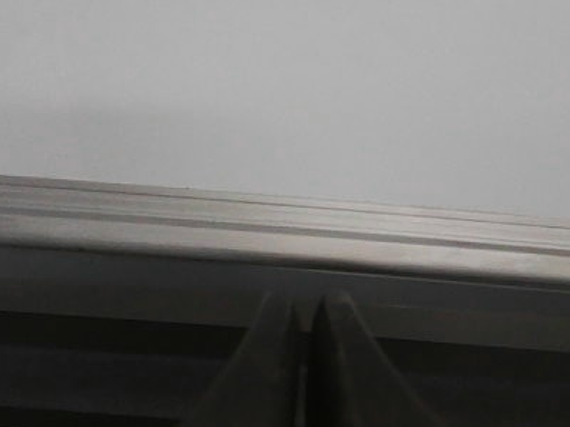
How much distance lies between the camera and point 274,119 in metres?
0.21

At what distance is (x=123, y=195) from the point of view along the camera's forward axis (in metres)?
0.21

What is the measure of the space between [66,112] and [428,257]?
0.380 feet

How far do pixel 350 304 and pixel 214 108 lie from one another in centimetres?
11.8

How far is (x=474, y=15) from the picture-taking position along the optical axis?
20.9cm

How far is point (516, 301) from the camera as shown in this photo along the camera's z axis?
8.25 inches

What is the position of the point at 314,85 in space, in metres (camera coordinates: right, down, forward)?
(0.009, -0.039, 0.211)

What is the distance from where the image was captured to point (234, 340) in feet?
0.78

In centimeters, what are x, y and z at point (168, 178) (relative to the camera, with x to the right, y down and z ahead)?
(-3.5, -1.1, 21.3)

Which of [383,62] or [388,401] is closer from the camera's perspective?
[388,401]

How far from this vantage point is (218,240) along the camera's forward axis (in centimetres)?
20.7

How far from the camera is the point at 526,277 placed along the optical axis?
207 millimetres

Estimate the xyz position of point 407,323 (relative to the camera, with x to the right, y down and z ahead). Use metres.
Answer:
(0.037, 0.033, 0.216)

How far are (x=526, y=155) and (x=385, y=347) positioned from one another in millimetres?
74

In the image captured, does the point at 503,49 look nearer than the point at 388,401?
No

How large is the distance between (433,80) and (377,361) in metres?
0.14

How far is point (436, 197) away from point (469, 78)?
3.8 cm

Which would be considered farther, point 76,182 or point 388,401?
point 76,182

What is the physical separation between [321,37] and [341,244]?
6.3cm

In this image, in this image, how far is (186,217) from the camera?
0.21 m

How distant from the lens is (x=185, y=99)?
0.695 feet
